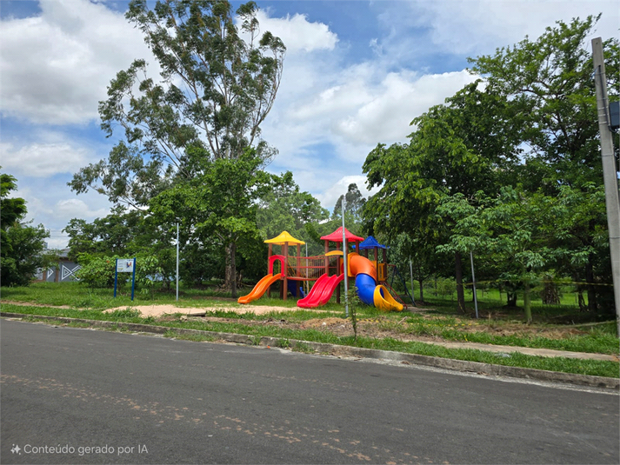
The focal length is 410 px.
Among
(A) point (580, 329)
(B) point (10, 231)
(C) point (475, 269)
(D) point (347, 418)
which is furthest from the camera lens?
(B) point (10, 231)

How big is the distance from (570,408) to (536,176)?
582 inches

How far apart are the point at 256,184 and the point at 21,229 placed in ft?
62.7

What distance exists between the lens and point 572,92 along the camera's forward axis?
1712 centimetres

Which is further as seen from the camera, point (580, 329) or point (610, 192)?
point (580, 329)

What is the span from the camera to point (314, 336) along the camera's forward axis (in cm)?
953

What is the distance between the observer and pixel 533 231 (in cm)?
1344

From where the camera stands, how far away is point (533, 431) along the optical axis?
4.09 m

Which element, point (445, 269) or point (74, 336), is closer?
point (74, 336)

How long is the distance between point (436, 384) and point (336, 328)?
5.36 m

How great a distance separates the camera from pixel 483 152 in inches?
755

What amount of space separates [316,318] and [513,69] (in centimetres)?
1429

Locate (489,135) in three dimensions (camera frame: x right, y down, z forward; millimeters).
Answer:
(8264, -4493, 19047)

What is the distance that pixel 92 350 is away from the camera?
805 cm

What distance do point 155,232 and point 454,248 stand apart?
76.1 feet

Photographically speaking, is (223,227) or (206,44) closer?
(223,227)

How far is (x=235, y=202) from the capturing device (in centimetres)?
2431

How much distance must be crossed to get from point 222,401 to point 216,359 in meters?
2.78

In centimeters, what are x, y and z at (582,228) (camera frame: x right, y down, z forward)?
(889, -14, 1349)

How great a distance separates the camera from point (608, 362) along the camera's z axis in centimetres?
689

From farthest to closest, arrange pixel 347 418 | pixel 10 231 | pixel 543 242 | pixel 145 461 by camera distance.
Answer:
pixel 10 231, pixel 543 242, pixel 347 418, pixel 145 461

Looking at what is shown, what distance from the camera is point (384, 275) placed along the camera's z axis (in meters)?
21.3

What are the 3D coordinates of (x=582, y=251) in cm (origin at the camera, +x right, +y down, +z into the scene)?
(795, 56, 1205)
